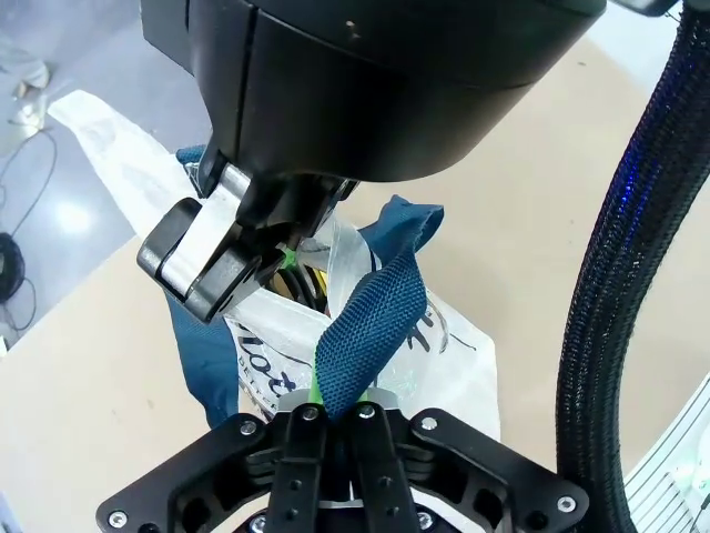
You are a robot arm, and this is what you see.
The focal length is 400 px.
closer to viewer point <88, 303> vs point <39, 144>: Point <88, 303>
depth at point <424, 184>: 453 mm
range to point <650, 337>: 393 mm
